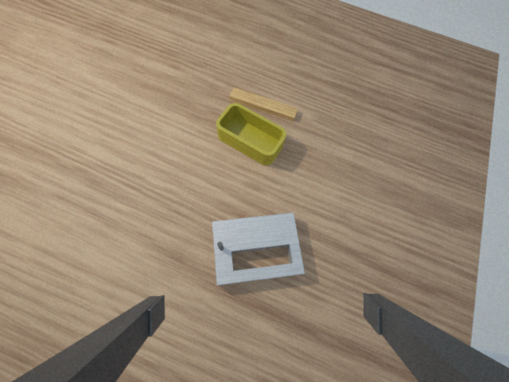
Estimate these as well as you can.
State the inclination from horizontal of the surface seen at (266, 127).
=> 89 degrees
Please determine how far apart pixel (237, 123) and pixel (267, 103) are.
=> 2 in
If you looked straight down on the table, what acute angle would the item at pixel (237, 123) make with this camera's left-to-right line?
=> 32 degrees
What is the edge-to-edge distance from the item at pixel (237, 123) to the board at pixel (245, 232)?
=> 3 in
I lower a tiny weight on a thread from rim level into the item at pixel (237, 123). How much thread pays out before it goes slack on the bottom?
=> 1 in
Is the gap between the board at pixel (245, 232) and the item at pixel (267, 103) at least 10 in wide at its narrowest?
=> no
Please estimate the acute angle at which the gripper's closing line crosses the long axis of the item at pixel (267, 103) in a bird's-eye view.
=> 21 degrees
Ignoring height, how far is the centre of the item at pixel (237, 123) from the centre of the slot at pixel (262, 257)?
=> 6 in
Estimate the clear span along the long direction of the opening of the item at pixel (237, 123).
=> 3 in
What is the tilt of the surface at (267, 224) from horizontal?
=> 0 degrees
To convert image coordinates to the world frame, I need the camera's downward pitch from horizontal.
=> 69 degrees
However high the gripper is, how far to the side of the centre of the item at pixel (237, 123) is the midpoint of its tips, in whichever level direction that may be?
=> 8 in
